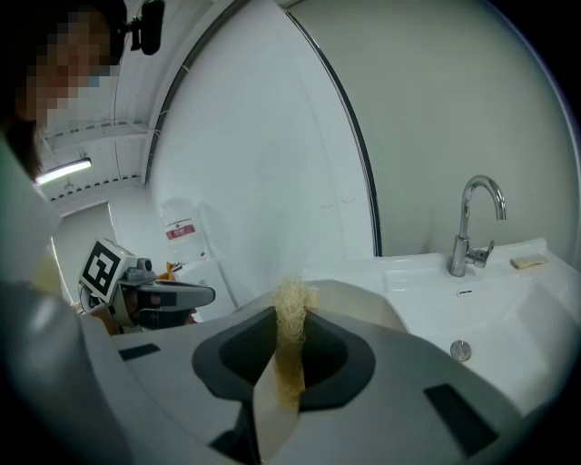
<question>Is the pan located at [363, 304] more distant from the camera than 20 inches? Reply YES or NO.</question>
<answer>NO</answer>
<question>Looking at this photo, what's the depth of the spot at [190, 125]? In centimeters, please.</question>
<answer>75.3</answer>
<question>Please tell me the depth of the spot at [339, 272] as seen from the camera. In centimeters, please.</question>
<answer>43.9</answer>
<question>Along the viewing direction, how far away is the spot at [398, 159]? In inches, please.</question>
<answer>14.9</answer>
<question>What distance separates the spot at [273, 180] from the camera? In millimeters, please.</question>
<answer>524</answer>
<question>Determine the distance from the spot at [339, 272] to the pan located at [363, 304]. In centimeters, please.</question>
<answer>20.8</answer>
